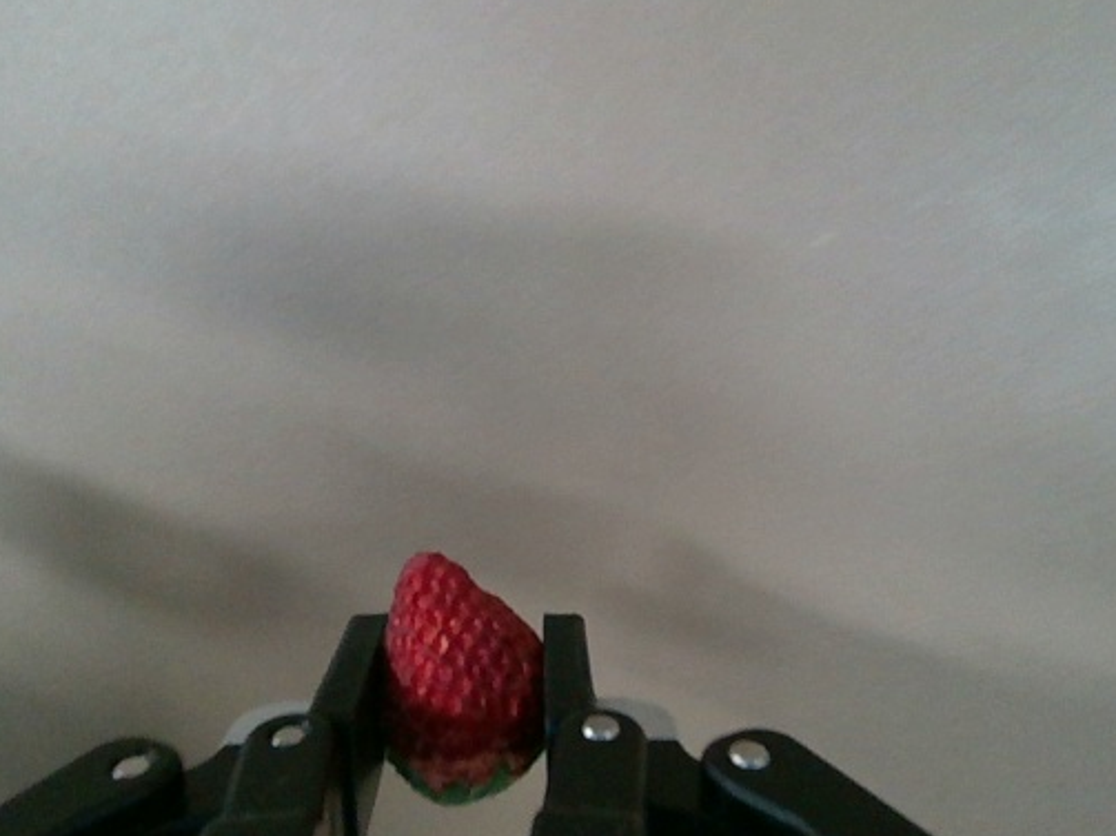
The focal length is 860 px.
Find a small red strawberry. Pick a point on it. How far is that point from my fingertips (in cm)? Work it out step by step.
Where the fingertips would meet: pixel (466, 659), depth ~ 16.4 cm
Small red strawberry: pixel (464, 659), depth ~ 13.7 cm
Ahead = object depth - fingertip depth = 13.7 - 16.4 = -2.7 cm
Right of the fingertips ~ 0.2 cm
Down from the fingertips ~ -1.0 cm
Total distance = sqrt(ahead**2 + right**2 + down**2) = sqrt((-2.7)**2 + 0.2**2 + (-1.0)**2) = 2.9 cm
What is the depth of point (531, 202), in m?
0.213
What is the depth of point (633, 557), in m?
0.214
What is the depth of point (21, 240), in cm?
25.8
